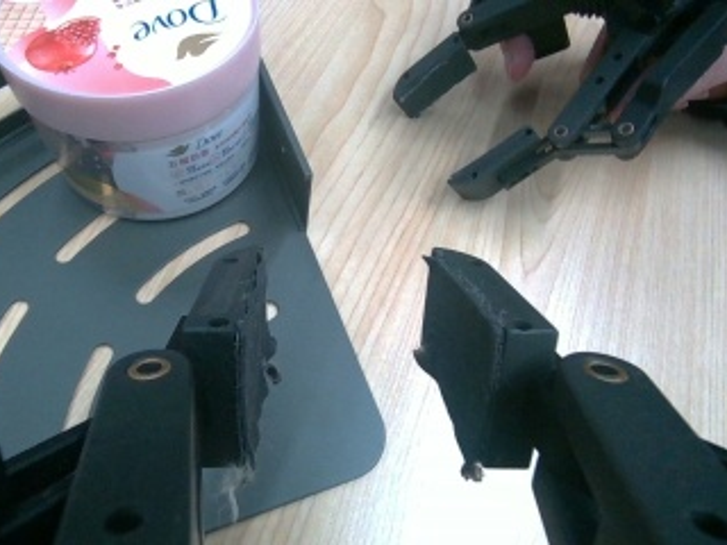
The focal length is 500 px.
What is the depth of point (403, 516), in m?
0.167
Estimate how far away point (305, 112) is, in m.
0.255
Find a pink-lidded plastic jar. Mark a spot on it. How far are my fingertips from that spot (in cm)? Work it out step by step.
Where the fingertips would meet: at (344, 305), depth ≈ 11.4 cm
Pink-lidded plastic jar: at (130, 71), depth ≈ 16.1 cm
Forward = object depth - fingertip depth = 16.1 - 11.4 = 4.7 cm
Right of the fingertips ≈ -6.6 cm
Down from the fingertips ≈ -7.4 cm
Straight-line distance = √(forward² + right² + down²) = √(4.7² + (-6.6)² + (-7.4)²) = 11.0 cm
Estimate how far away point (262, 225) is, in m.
0.219
